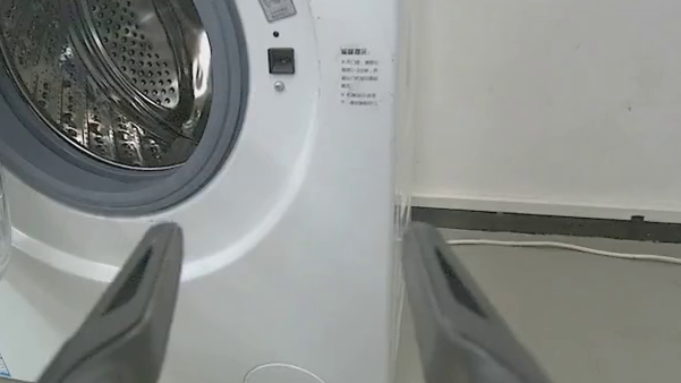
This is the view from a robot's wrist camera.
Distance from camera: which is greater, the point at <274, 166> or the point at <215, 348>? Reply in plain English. The point at <215, 348> is further.
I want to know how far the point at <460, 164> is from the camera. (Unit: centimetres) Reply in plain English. Looks like 105.6 cm.
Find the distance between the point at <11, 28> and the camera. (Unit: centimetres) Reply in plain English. Somewhere near 59.5 cm.
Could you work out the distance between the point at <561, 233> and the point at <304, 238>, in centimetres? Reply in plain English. About 70.8 cm, straight-line.
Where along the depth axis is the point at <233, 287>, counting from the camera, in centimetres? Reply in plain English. 57.6 cm from the camera.
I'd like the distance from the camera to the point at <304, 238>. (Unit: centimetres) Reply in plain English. It's roughly 53.0 cm from the lens.
